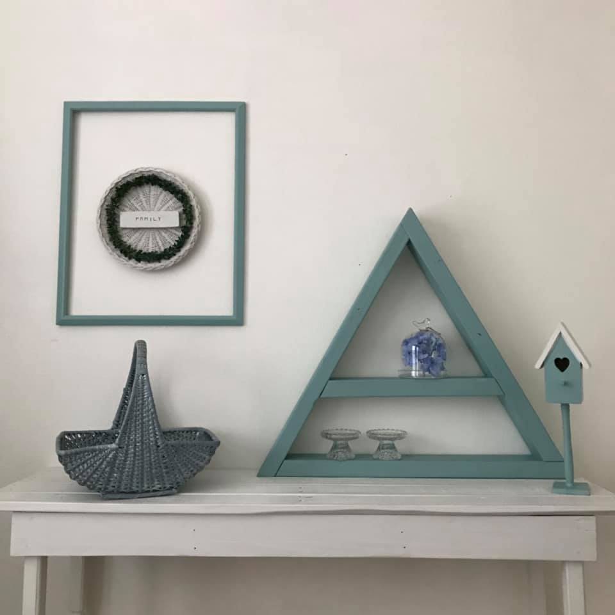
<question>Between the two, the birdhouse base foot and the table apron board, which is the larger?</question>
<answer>table apron board</answer>
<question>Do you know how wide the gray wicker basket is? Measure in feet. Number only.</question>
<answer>1.0</answer>
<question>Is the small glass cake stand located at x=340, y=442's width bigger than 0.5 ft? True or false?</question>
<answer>False.</answer>
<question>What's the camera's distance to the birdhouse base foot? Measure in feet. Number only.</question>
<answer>6.0</answer>
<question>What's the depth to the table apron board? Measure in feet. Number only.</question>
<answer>5.8</answer>
